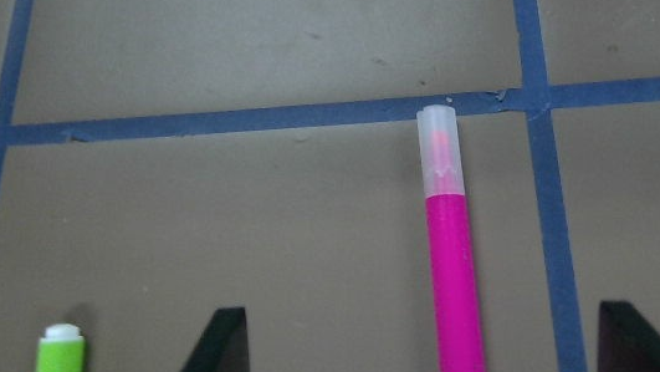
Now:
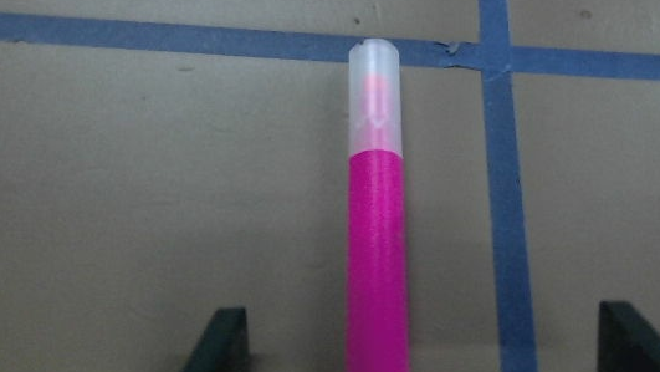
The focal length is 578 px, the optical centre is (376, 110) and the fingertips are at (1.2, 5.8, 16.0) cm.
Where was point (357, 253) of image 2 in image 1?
[438, 280]
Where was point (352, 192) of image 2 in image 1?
[430, 229]
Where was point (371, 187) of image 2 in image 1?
[441, 226]
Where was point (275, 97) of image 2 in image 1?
[368, 155]
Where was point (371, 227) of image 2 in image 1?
[445, 258]
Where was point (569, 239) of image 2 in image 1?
[608, 253]
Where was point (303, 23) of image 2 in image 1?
[382, 90]
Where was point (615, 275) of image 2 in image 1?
[649, 283]
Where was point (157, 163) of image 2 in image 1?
[290, 217]
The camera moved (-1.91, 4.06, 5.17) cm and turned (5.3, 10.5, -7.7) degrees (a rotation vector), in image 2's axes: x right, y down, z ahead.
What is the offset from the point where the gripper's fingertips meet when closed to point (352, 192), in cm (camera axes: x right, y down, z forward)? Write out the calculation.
In image 1: (430, 229)
Lens distortion: small
With the camera's turn undone = (430, 229) rotated by (-5.3, -10.5, 7.7) degrees = (303, 285)
Disparity in y = 285 − 192 = 93 px
Pixels from centre = 285 − 110 = 175 px
Depth = (focal length × move down − pixels from centre × move ahead) ÷ disparity = (578 × 4.06 − 175 × 5.17) ÷ 93 = (2346.68 − 904.75) ÷ 93 = 1441.93 ÷ 93 = 15.5 cm
Right of the camera = (x − centre x) × depth ÷ focal length = (352 − 376) × 15.5 ÷ 578 = -0.6 cm
Down from the camera = (y − centre y) × depth ÷ focal length = (192 − 110) × 15.5 ÷ 578 = 2.2 cm
From the fingertips = (right, down, depth) − fingertips = (-0.6, 2.2, 15.5) − (1.2, 5.8, 16.0) = (-1.8, -3.6, -0.5) cm
If I closed now, would that point be between the fingertips? no
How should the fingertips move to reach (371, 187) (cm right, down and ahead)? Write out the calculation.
In image 1: (441, 226)
Lens distortion: small
With the camera's turn undone = (441, 226) rotated by (-5.3, -10.5, 7.7) degrees = (315, 283)
Disparity in y = 283 − 187 = 96 px
Pixels from centre = 283 − 110 = 173 px
Depth = (focal length × move down − pixels from centre × move ahead) ÷ disparity = (578 × 4.06 − 173 × 5.17) ÷ 96 = (2346.68 − 894.41) ÷ 96 = 1452.27 ÷ 96 = 15.1 cm
Right of the camera = (x − centre x) × depth ÷ focal length = (371 − 376) × 15.1 ÷ 578 = -0.1 cm
Down from the camera = (y − centre y) × depth ÷ focal length = (187 − 110) × 15.1 ÷ 578 = 2.0 cm
From the fingertips = (right, down, depth) − fingertips = (-0.1, 2.0, 15.1) − (1.2, 5.8, 16.0) = (-1.3, -3.8, -0.9) cm
If I closed now, would that point be between the fingertips? no
